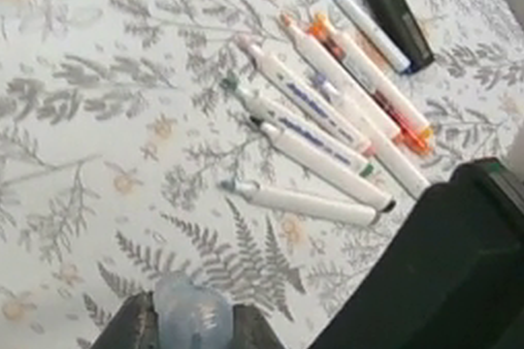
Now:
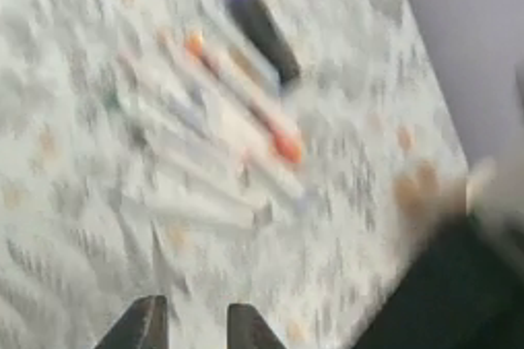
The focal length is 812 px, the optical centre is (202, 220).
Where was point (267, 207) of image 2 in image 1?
[390, 202]
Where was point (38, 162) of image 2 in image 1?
[151, 150]
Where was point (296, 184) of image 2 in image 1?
[422, 178]
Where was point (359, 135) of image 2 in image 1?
[495, 126]
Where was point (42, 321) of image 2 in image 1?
hidden
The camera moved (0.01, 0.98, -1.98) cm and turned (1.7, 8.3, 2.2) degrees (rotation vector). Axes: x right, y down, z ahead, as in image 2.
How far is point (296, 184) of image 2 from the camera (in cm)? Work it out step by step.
In image 1: (422, 178)
Lens distortion: small
Corrected for the turn = (422, 178) rotated by (-1.7, -8.3, -2.2) degrees = (298, 197)
Disparity in y = 197 - 184 = 13 px
Pixels from centre = 197 - 220 = -23 px
Depth = (focal length * move down - pixels from centre * move ahead) / disparity = (812 * 0.98 - (-23) * (-1.98)) / 13 = (795.76 - 45.54) / 13 = 750.22 / 13 = 57.7 cm
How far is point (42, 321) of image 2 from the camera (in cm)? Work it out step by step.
In image 1: hidden, so can't triangulate
Depth by eye: about 41.0 cm
